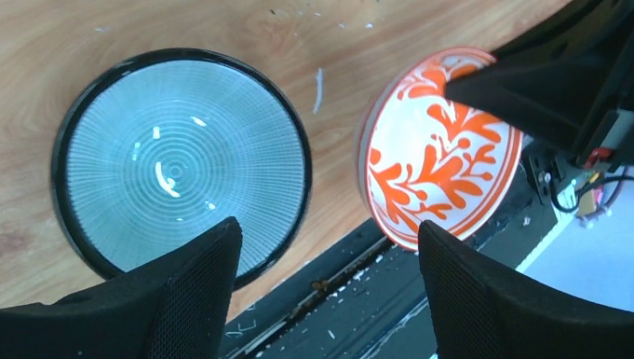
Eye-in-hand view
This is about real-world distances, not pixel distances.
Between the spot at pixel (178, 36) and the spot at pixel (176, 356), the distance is twenty-one centimetres.
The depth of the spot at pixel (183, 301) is nine centimetres.
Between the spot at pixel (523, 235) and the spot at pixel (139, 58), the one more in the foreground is the spot at pixel (139, 58).
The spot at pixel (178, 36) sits twenty-five centimetres from the camera.
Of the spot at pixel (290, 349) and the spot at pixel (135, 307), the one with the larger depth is the spot at pixel (290, 349).
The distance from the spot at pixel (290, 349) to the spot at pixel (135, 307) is twenty-six centimetres.
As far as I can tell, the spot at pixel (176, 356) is nine centimetres from the camera.
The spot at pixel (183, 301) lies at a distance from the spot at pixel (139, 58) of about thirteen centimetres.
